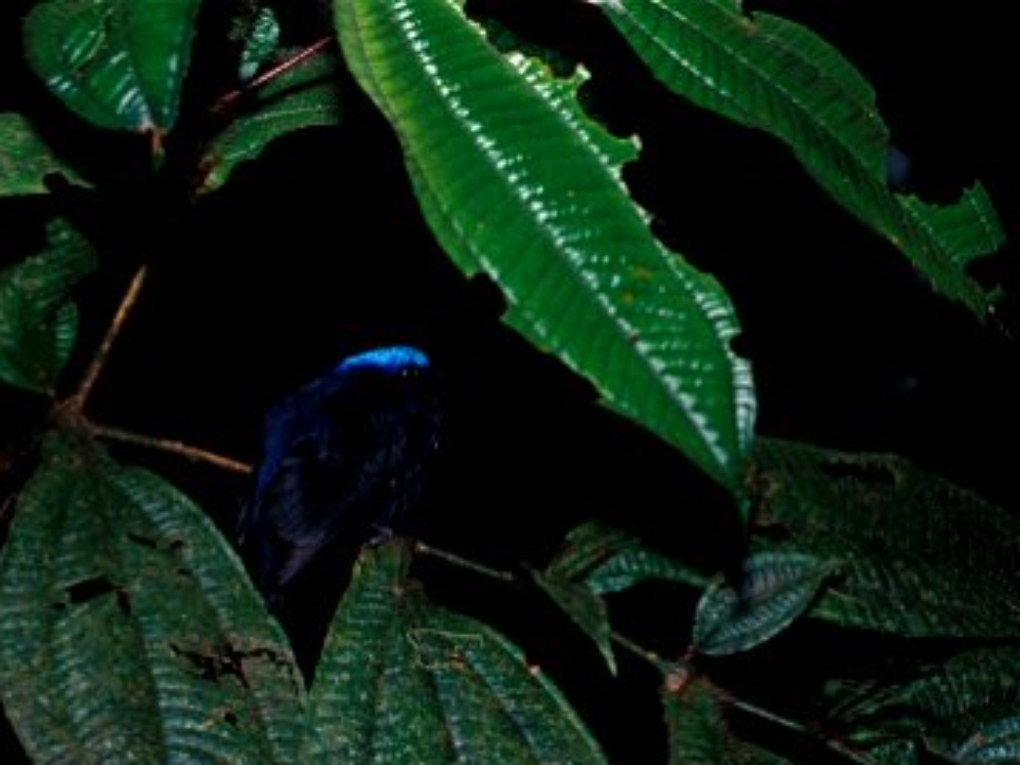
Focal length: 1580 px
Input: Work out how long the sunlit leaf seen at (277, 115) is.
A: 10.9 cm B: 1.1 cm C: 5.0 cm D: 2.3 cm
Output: C
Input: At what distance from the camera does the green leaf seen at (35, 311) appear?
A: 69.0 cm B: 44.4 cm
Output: B
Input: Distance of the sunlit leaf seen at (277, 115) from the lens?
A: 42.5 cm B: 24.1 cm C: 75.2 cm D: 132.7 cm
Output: A
